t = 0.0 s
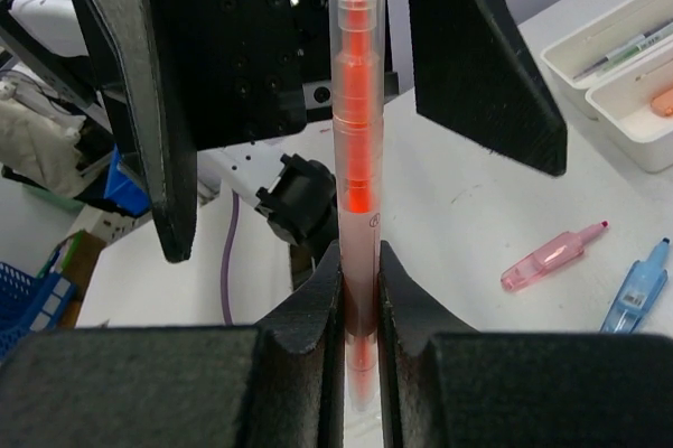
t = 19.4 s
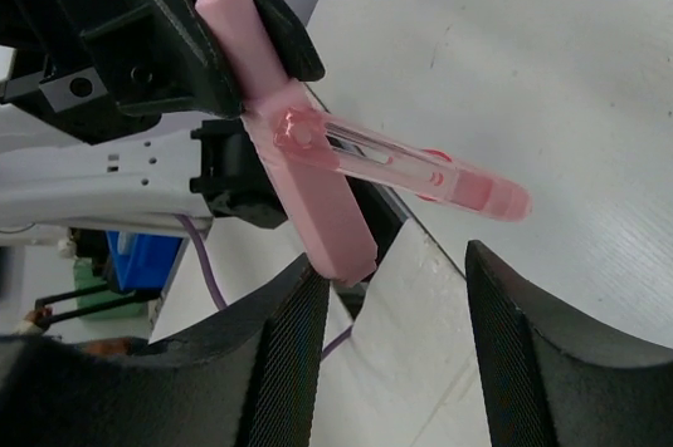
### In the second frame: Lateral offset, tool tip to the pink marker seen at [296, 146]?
left by 1.9 cm

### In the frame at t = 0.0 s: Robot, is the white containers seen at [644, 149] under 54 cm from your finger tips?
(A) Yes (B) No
A

